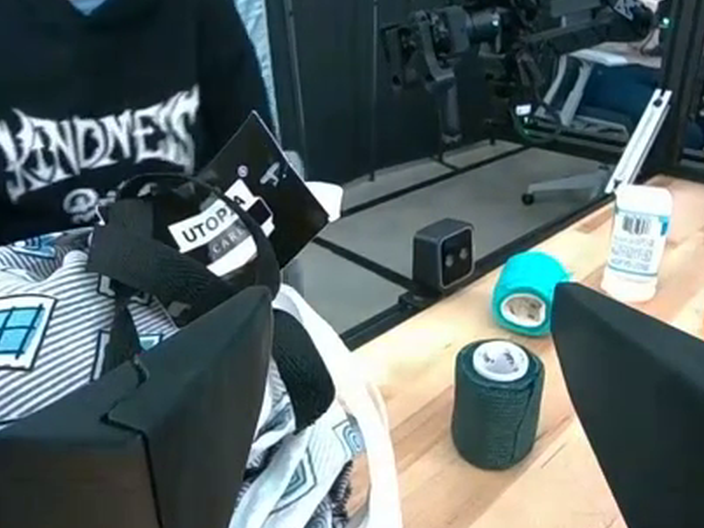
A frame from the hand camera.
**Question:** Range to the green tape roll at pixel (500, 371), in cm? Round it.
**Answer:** Approximately 29 cm.

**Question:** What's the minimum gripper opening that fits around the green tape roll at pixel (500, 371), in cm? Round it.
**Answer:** Approximately 4 cm.

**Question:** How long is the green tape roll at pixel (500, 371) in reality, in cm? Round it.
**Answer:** Approximately 7 cm.

